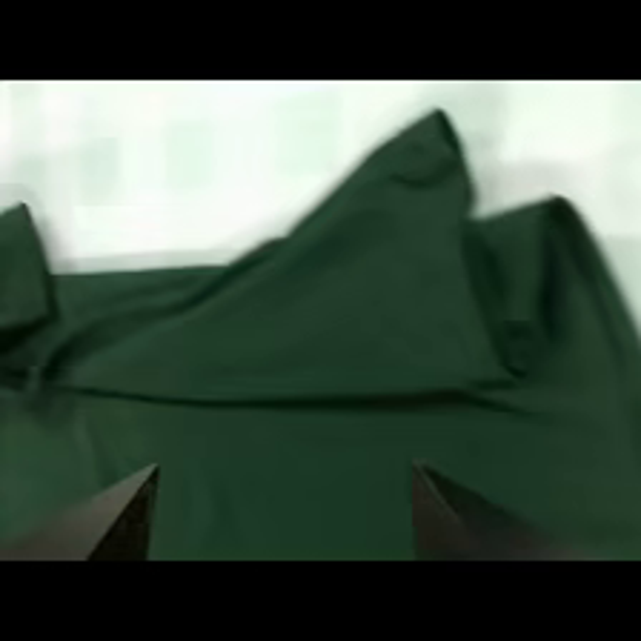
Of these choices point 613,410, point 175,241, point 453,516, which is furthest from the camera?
point 175,241

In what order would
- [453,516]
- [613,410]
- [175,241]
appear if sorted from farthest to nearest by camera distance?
[175,241] > [613,410] > [453,516]

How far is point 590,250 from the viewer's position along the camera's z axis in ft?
0.842

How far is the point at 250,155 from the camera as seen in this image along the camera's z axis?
1.176 ft

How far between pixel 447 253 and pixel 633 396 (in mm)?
95

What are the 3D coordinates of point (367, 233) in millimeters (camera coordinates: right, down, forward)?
(43, -59, 314)

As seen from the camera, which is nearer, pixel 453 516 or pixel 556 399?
pixel 453 516

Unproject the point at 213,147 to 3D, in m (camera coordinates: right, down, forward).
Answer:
(-0.037, -0.120, 0.375)

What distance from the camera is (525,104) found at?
10.55 inches

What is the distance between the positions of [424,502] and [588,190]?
15.2cm

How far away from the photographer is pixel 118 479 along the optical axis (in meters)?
0.390

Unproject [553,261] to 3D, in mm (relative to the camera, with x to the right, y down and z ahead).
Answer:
(113, -39, 268)

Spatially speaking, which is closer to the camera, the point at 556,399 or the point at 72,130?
the point at 556,399

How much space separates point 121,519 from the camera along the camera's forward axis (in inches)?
6.35

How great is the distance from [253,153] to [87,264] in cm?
15.9

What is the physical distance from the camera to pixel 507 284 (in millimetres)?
279

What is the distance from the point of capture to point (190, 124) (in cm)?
38.5

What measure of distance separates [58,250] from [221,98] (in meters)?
0.176

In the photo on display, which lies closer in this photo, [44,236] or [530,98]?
[530,98]

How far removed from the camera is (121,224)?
0.428m

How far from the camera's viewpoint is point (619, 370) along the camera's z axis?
25.7 centimetres

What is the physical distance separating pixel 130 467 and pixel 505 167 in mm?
257

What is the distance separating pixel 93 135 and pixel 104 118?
0.016 metres
